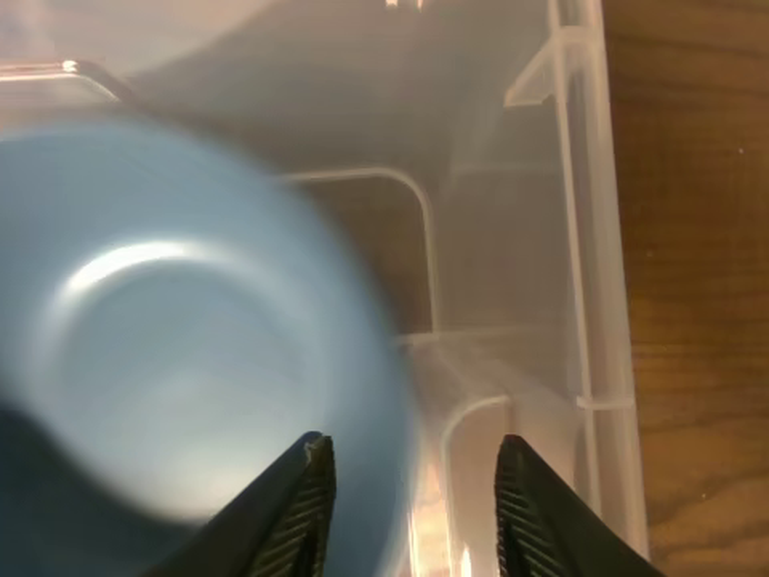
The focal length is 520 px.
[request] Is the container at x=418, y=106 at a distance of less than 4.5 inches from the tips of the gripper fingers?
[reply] Nope
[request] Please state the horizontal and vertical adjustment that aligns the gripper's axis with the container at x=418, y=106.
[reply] Right 0.1 inches, then up 2.0 inches
